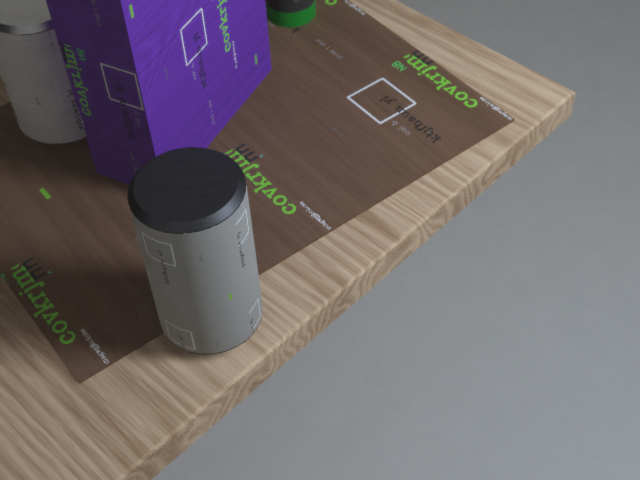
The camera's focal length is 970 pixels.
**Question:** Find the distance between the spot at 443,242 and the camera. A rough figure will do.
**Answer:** That's 60 in.

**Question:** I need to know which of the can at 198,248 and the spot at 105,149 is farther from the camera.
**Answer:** The spot at 105,149 is the more distant one.

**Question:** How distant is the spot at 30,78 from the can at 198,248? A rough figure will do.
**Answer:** The distance is about 10 in.

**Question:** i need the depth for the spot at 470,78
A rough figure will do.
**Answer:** I'd estimate 31 in.

